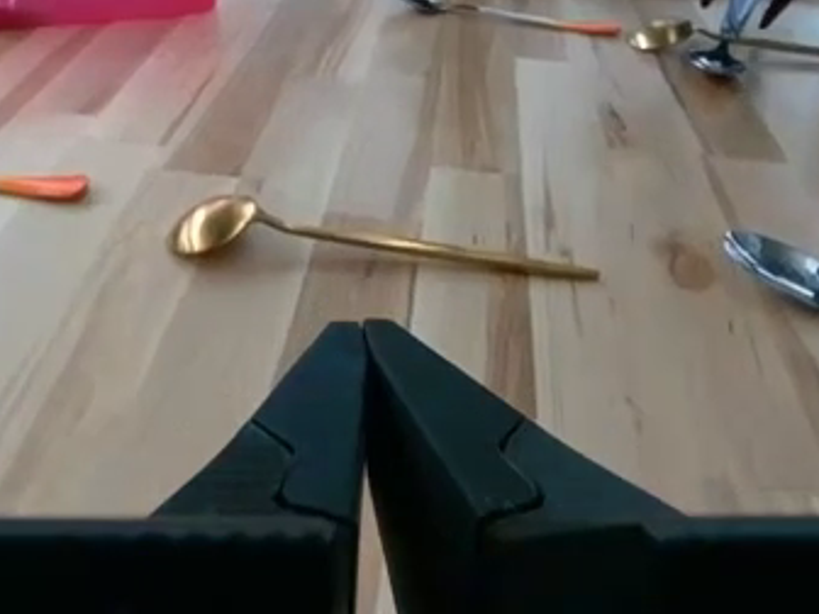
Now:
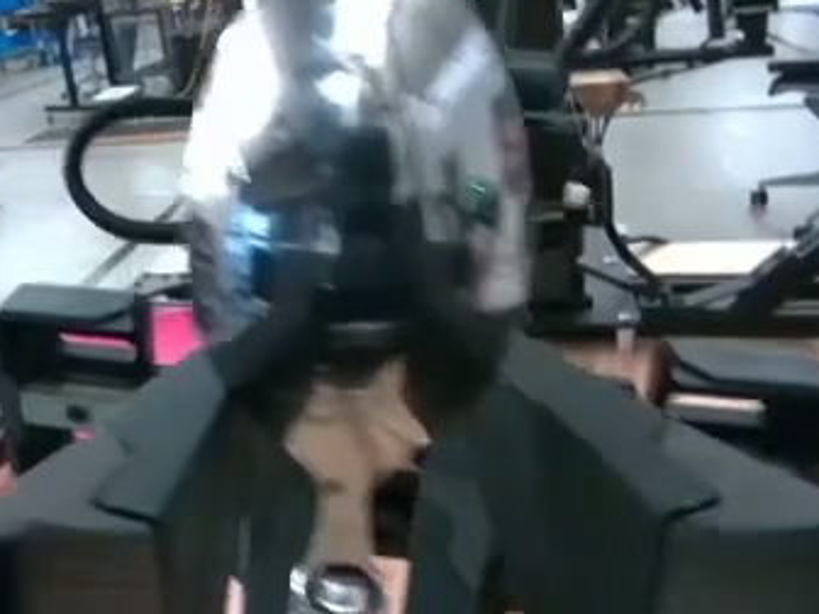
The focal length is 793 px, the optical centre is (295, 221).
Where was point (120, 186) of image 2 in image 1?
out of view
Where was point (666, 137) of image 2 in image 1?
out of view
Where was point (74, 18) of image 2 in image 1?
out of view
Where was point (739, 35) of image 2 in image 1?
out of view
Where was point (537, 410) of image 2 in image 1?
on the gripper
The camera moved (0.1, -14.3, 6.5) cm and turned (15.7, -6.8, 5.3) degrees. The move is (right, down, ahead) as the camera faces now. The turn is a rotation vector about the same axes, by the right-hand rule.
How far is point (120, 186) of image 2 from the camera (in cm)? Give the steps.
In image 1: out of view, so can't triangulate
Estimated depth ≈ 420.6 cm
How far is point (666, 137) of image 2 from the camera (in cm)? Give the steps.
In image 1: out of view, so can't triangulate
Estimated depth ≈ 378.5 cm
